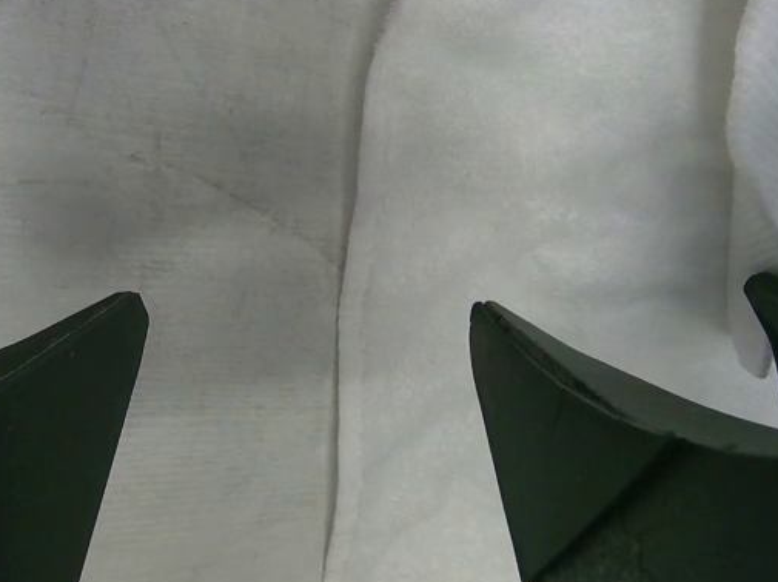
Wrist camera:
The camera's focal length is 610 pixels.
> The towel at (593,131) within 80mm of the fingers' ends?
No.
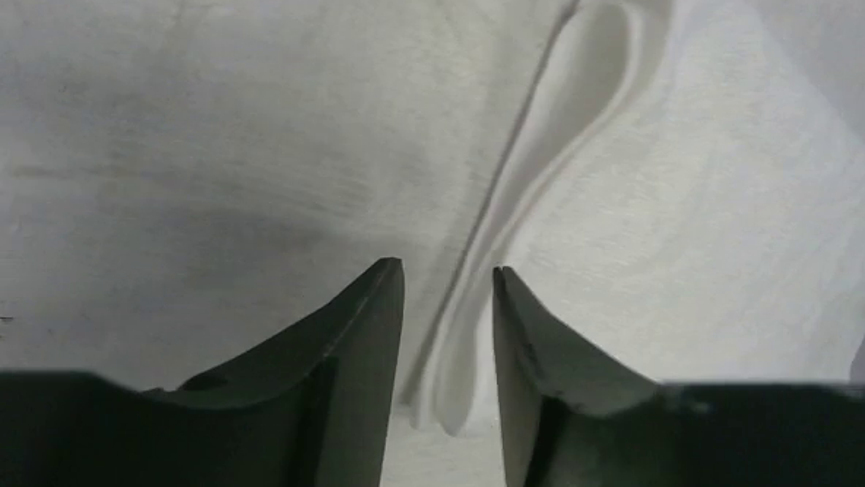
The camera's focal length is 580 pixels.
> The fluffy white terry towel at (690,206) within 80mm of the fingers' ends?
No.
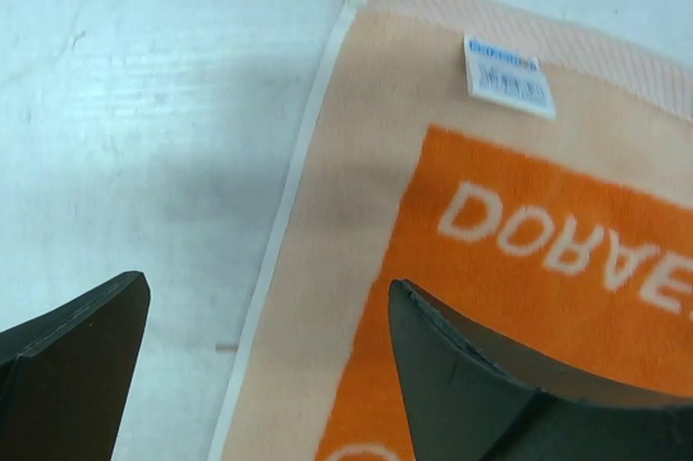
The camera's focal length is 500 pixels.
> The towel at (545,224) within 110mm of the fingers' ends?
No.
